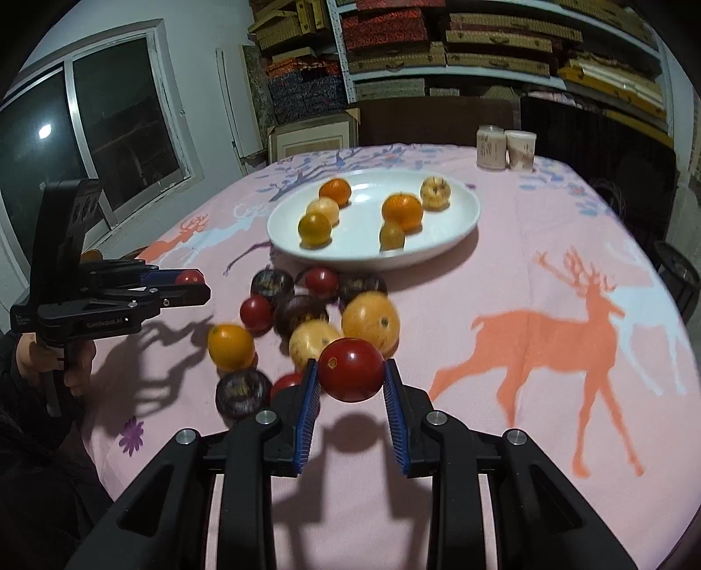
[request] Which side of the paper cup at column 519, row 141, right or left, should a spoon go if it must sit between the paper cup and the red tomato at column 351, row 367 in the picture?
[reply] left
[request] Would the paper cup need a longer hook than the orange at column 230, row 343 to pull it in to the camera?
[reply] yes
[request] Say someone nudges the paper cup straight away from the middle of the picture. Would it slide left or right?
[reply] right
[request] If columns are counted from the image's left edge, is the red tomato at column 351, row 367's column number minus the orange at column 230, row 343's positive or negative?
[reply] positive
[request] Printing this photo line by line beginning at the top, would the orange at column 230, row 343 start printing later than the paper cup?
[reply] yes
[request] Were the photo printed and hung upside down on a wall, which of the paper cup or the red tomato at column 351, row 367 would be seen nearer the floor?
[reply] the paper cup
